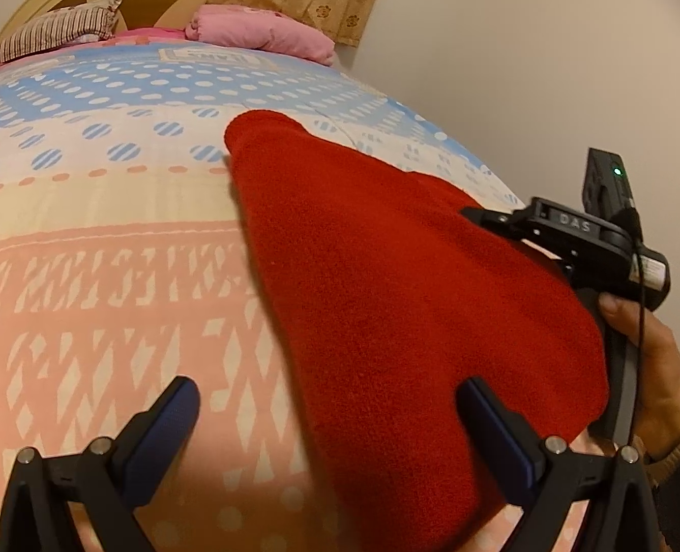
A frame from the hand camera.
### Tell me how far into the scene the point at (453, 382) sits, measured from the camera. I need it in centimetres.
Judging by eye, the point at (453, 382) is 10.9 centimetres from the camera.

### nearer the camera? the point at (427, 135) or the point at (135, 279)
From the camera's viewpoint, the closer of the point at (427, 135) and the point at (135, 279) is the point at (135, 279).

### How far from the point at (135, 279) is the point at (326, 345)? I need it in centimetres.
The Euclidean distance from the point at (326, 345) to the point at (135, 279) measures 10.1 centimetres.

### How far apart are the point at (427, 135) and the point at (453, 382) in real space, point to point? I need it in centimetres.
Straight-line distance, the point at (427, 135) to the point at (453, 382): 62.0 centimetres.

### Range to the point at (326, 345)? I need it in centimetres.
In camera coordinates, the point at (326, 345) has a depth of 11.4 centimetres.

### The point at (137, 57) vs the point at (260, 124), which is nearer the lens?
Of the point at (260, 124) and the point at (137, 57), the one nearer the lens is the point at (260, 124).

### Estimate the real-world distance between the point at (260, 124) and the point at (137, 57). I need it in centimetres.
A string stretched from the point at (260, 124) to the point at (137, 57) would measure 62.2 centimetres.

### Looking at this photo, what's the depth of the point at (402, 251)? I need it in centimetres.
The point at (402, 251) has a depth from the camera of 14.8 centimetres.

